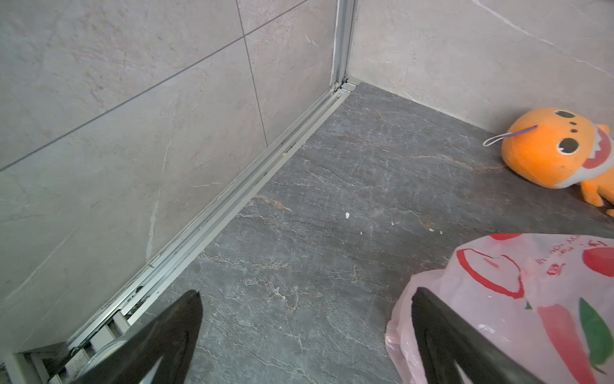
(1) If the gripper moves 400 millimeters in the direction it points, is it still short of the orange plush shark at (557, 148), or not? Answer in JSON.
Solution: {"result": false}
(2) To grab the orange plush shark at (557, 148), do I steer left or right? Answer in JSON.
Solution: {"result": "right"}
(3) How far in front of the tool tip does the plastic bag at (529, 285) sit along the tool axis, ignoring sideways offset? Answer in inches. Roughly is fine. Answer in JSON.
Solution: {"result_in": 3}
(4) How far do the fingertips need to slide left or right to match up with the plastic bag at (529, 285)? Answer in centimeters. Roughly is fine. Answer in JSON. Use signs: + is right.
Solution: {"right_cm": 20}
